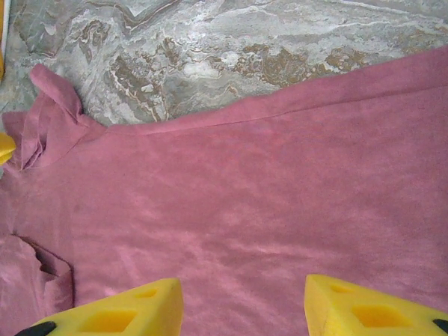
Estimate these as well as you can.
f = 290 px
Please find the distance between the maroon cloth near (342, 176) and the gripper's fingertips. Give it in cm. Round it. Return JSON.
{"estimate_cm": 12}
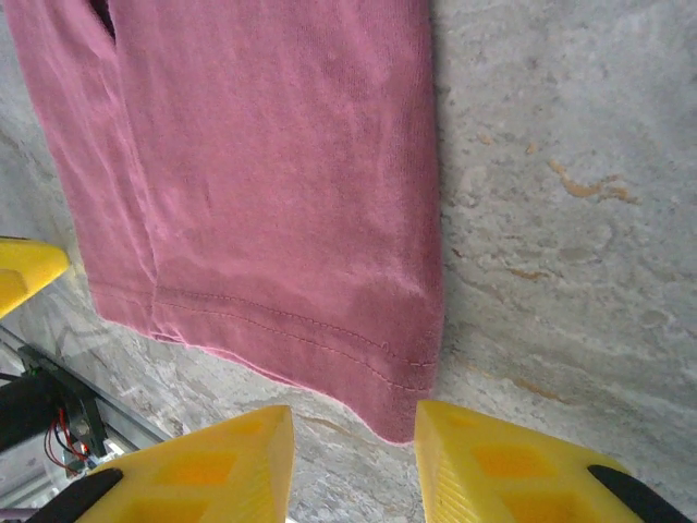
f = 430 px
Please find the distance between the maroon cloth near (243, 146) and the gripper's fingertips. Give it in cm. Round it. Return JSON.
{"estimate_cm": 9}
